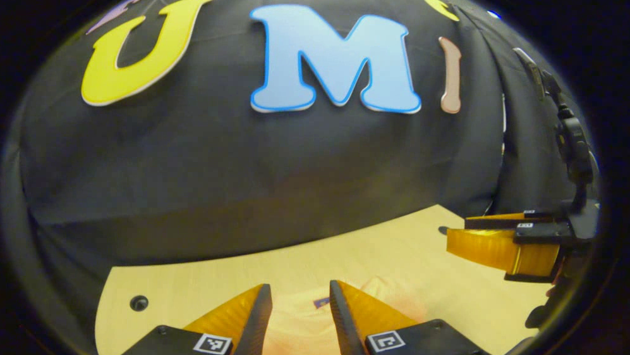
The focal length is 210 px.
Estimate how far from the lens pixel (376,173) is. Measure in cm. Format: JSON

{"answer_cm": 53.1}

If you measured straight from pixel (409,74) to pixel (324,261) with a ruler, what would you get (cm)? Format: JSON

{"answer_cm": 59.7}

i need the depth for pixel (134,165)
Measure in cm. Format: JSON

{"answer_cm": 30.4}

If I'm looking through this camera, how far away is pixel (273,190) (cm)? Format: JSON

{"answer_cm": 44.3}

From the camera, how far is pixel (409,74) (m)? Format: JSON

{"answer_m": 0.435}

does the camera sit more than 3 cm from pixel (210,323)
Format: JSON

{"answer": true}

